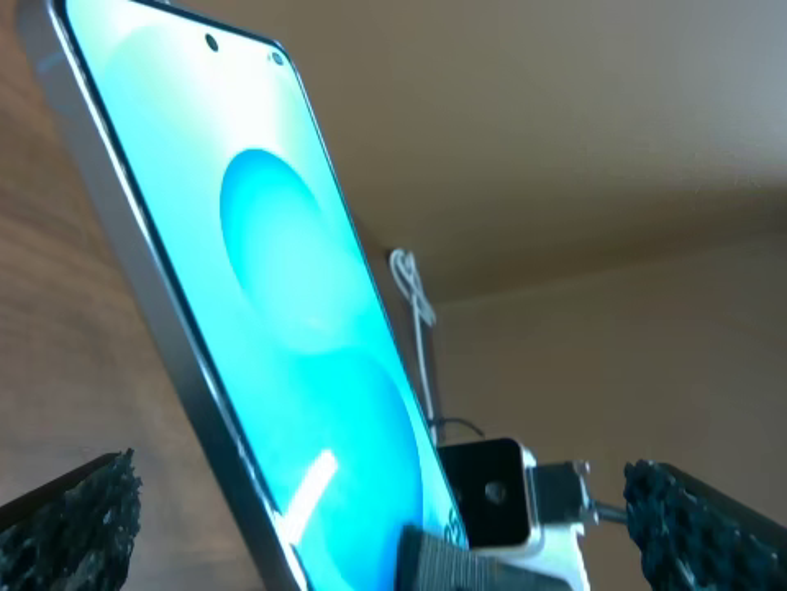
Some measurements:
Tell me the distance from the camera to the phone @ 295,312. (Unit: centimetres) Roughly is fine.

roughly 11 centimeters

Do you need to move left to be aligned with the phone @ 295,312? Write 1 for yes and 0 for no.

1

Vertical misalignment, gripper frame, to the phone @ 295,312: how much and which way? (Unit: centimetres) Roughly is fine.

2 centimeters up

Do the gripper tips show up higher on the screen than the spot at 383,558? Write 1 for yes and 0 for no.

1

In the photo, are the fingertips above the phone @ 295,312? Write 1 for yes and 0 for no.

0

